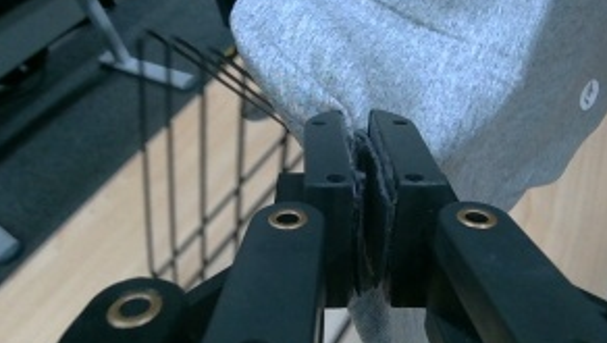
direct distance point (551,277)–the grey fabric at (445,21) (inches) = 5
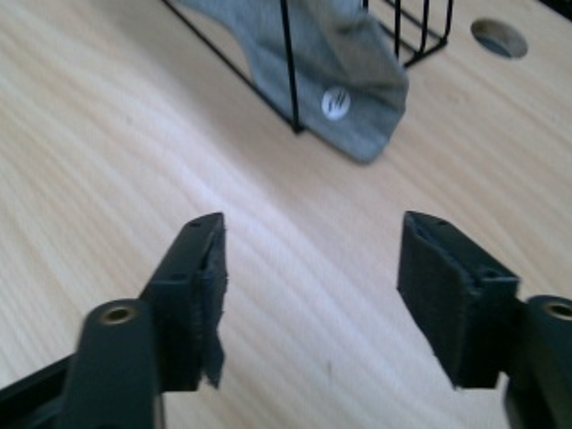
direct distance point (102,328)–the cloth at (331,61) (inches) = 8
